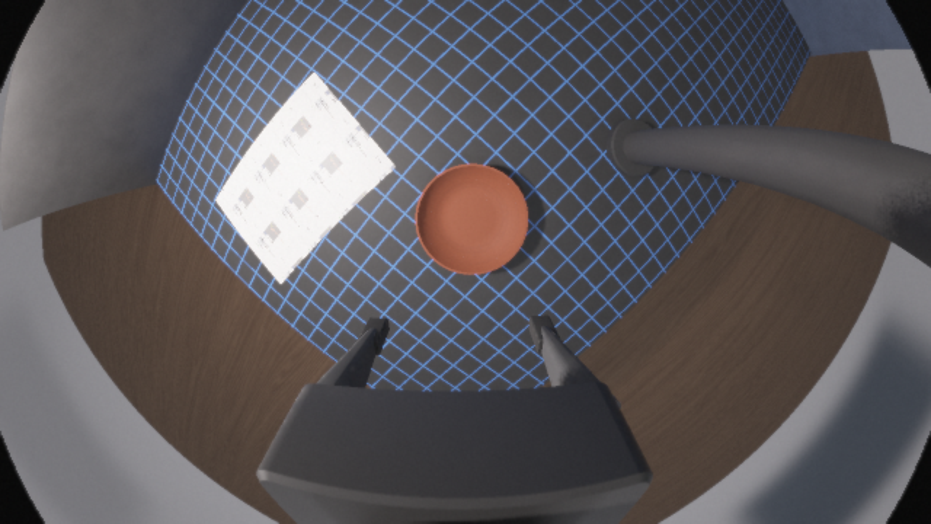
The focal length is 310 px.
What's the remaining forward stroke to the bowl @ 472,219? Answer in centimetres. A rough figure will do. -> 31 centimetres
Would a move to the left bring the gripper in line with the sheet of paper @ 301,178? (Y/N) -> Y
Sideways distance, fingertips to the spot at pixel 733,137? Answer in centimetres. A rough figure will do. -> 23 centimetres right
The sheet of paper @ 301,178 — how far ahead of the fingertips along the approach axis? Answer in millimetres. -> 319 millimetres
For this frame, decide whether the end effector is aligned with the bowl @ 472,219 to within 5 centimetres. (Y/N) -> Y
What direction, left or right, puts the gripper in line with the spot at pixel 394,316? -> left
